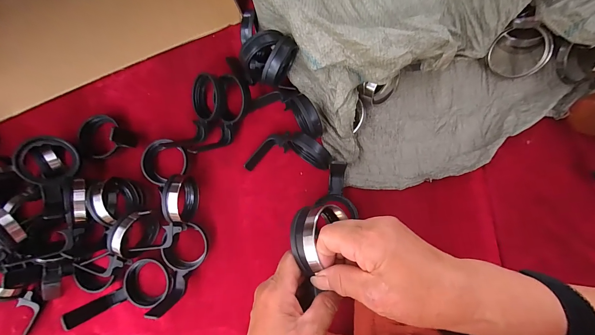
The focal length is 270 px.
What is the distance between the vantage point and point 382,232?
202 mm

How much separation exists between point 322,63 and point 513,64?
1.020ft

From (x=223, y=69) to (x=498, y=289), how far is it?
477 millimetres

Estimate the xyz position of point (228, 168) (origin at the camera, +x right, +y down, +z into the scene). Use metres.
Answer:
(-0.110, 0.001, 0.430)

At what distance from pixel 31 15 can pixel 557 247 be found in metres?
1.099

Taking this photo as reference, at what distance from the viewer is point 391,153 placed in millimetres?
416

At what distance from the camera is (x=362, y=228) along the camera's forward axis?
8.24 inches

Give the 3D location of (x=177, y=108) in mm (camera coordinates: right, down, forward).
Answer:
(-207, -101, 468)

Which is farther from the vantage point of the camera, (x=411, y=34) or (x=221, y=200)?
(x=221, y=200)

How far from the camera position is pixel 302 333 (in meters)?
0.217

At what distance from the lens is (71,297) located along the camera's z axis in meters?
0.451

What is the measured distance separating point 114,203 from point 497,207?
58.2 cm

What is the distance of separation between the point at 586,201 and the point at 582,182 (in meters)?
0.026

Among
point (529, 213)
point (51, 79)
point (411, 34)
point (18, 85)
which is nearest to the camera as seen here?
point (411, 34)

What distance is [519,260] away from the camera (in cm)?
38.4

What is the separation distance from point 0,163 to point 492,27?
0.766 m

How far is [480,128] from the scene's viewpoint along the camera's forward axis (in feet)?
1.339

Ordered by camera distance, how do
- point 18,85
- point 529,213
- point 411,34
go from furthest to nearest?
point 18,85, point 529,213, point 411,34

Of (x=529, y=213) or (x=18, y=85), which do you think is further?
(x=18, y=85)

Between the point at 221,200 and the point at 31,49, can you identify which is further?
the point at 31,49

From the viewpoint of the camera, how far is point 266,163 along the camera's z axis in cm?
42.8

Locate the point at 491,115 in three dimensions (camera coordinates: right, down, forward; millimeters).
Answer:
(292, -78, 408)

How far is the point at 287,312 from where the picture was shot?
0.222 m
